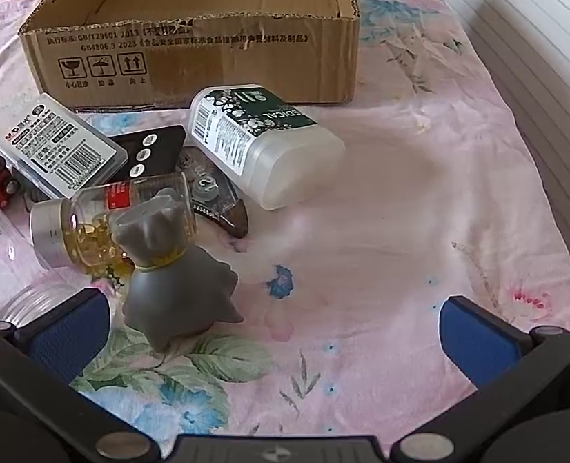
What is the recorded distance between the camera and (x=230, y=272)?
0.847ft

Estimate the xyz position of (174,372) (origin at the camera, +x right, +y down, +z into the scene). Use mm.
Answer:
(-56, 73, 253)

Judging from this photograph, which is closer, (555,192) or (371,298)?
(371,298)

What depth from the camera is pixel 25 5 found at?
0.510 meters

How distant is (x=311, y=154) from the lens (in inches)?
11.61

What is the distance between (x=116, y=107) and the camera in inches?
14.93

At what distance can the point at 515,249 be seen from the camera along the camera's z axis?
297 mm

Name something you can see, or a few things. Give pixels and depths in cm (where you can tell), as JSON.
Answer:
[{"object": "clear labelled case", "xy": [59, 142]}, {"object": "grey figurine", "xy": [169, 277], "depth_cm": 24.0}, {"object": "white bottle", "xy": [259, 142], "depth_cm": 28.4}, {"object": "open cardboard box", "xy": [197, 50], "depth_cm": 34.1}, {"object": "floral cloth", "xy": [397, 201], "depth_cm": 32.3}, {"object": "black remote", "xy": [153, 150], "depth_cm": 32.4}]

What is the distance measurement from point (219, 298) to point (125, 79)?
0.200m

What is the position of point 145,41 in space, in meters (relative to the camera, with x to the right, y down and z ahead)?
(-0.098, -0.132, 0.334)

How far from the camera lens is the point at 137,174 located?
313 mm

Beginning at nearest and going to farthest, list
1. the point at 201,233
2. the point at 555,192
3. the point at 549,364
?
the point at 549,364
the point at 201,233
the point at 555,192

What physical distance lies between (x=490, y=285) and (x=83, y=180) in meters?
0.253

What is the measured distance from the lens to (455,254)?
296 millimetres

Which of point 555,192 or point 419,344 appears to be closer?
point 419,344

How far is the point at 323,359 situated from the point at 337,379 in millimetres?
14

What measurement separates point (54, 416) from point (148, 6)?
0.487 meters

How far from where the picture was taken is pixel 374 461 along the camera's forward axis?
0.057m
